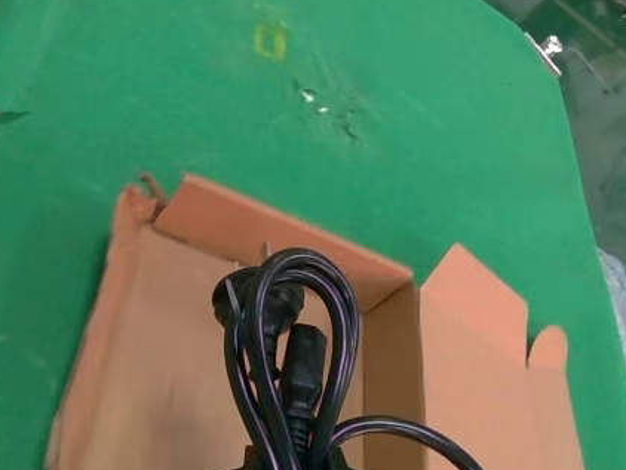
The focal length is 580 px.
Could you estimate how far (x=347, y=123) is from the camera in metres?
0.533

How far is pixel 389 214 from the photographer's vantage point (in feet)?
1.667

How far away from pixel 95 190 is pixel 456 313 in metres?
0.268

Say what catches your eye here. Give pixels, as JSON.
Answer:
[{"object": "cord", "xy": [281, 328]}]

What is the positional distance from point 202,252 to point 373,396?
0.495 ft

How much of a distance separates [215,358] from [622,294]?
7.890ft

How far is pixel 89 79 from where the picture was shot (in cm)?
39.1

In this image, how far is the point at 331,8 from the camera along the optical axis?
1.987 feet

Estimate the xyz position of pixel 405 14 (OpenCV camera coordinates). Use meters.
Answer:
(0.104, -0.252, 0.685)

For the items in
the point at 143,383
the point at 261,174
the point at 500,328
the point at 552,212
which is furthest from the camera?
the point at 552,212

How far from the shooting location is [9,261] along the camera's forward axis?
11.98 inches

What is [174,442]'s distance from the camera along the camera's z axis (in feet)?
1.021

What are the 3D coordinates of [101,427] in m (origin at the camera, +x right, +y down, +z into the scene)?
(-0.111, 0.101, 0.292)

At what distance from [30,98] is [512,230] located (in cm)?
46.1

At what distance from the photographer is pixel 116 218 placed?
0.305 metres

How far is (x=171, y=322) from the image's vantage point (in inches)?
13.49

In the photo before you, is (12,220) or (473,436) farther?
(473,436)

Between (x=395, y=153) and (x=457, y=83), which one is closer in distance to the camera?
(x=395, y=153)
